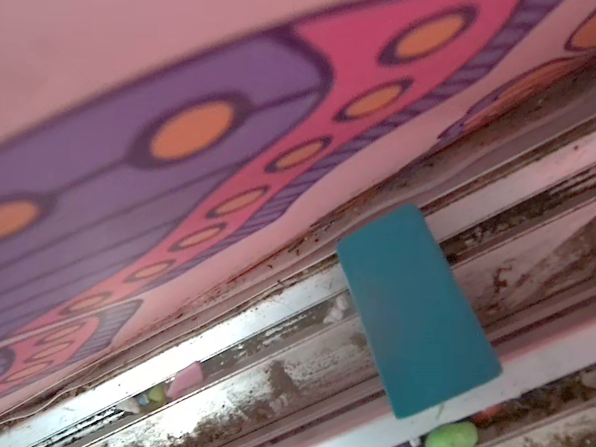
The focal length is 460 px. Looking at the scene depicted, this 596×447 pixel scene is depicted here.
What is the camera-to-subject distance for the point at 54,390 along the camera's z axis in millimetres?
145

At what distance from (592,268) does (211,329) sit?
102 millimetres

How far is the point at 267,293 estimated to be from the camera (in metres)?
0.129

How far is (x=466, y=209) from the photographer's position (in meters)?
0.117

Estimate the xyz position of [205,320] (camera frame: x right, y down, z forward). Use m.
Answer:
(-0.027, 0.027, 0.134)

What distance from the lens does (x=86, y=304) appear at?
9.0cm

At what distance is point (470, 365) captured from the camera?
0.103 m

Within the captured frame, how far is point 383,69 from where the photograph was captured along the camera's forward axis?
0.200 ft

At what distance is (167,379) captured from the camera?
0.140 meters

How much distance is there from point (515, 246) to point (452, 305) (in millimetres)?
21

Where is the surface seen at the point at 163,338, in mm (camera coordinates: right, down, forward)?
(-41, 33, 138)

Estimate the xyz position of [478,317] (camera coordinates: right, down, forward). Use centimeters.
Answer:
(4.6, 2.3, 11.4)

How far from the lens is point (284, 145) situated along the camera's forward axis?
67mm

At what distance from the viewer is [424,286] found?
113 mm

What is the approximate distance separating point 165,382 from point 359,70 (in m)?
0.115

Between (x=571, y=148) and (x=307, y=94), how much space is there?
85 millimetres
